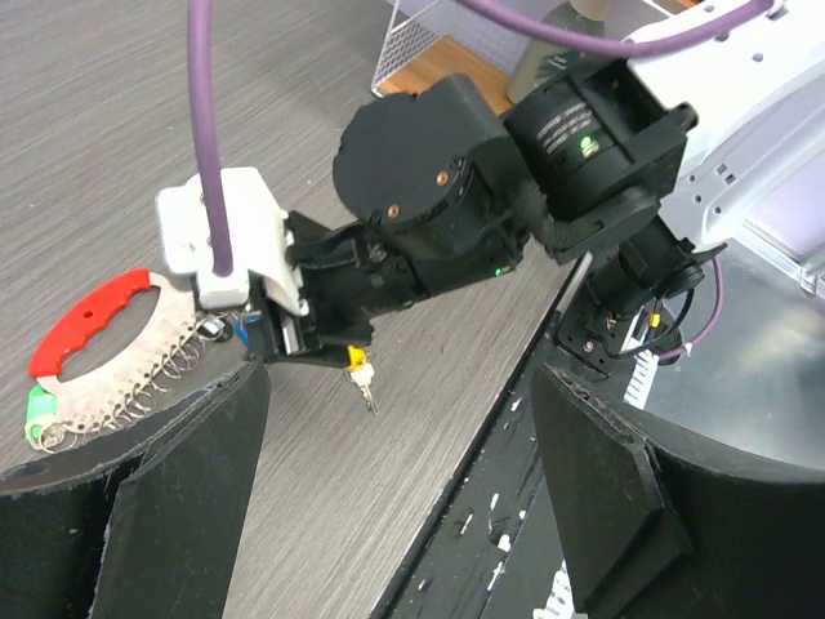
Operator: Quick one: lateral offset from the jaws to the small green tag at (44, 412)?
A) left 264 mm
B) right 264 mm
Robot: A
Operator: Tool tip moves 50 mm along its heading. Still short of the small green tag at (44, 412) afterwards?
A) No
B) Yes
Robot: B
